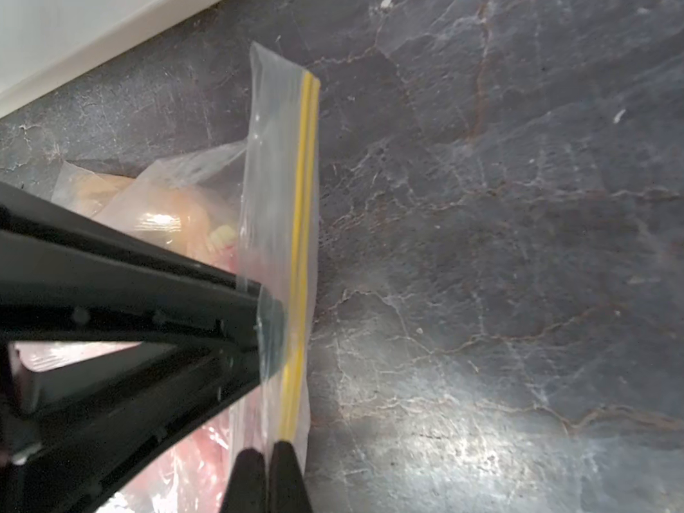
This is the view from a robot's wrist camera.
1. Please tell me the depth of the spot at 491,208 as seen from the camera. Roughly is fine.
141 mm
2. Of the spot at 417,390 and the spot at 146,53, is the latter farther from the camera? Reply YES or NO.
YES
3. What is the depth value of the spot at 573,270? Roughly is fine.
135 mm
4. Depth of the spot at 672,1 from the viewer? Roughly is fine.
122 mm
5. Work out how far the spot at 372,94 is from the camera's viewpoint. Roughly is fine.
150 mm
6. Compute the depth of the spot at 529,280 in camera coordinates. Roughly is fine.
139 mm
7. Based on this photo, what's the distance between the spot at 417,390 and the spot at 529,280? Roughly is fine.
48 mm
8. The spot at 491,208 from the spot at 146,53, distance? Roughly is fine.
162 mm
